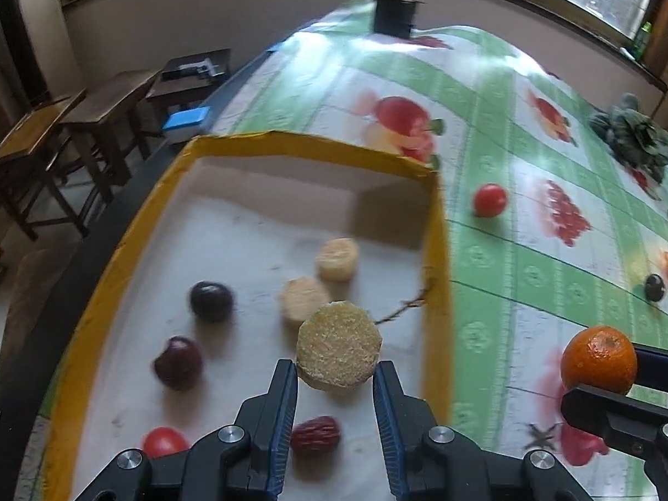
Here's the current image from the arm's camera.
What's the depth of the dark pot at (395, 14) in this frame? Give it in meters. Roughly 0.325 m.
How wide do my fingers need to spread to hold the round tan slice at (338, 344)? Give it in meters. About 0.031 m across.
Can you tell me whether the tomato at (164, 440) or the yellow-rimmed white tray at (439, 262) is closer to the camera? Closer: the tomato
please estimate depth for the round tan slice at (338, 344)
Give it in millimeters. The depth is 120 mm.
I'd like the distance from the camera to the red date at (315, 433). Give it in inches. Somewhere near 6.4 in.
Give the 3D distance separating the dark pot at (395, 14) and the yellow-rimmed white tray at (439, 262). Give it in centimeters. Close to 36.7 cm.
